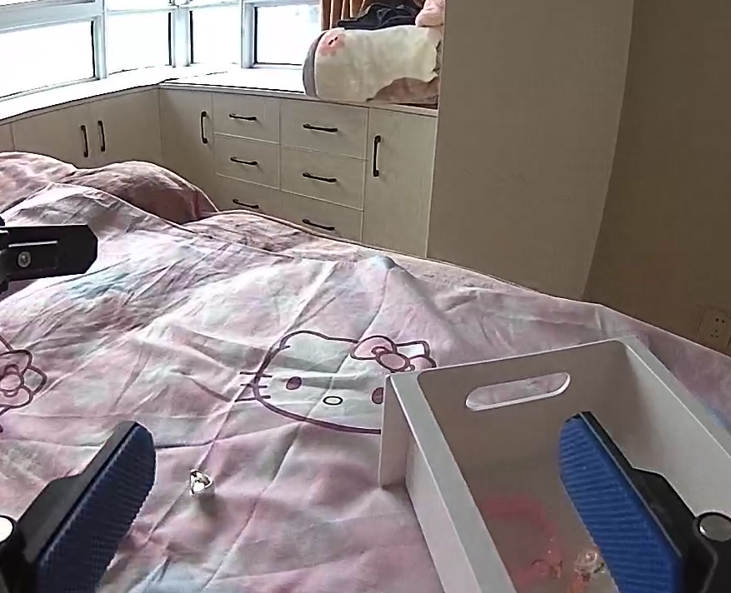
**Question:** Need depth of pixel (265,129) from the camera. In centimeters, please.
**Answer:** approximately 172.1 cm

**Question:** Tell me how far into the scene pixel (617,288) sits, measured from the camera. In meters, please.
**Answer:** approximately 1.023 m

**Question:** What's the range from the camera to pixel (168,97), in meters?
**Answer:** approximately 1.936 m

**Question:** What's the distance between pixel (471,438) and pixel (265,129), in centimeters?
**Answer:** approximately 160.3 cm

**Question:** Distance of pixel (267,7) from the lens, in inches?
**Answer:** approximately 87.8 in

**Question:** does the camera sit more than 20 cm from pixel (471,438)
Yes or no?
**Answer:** yes

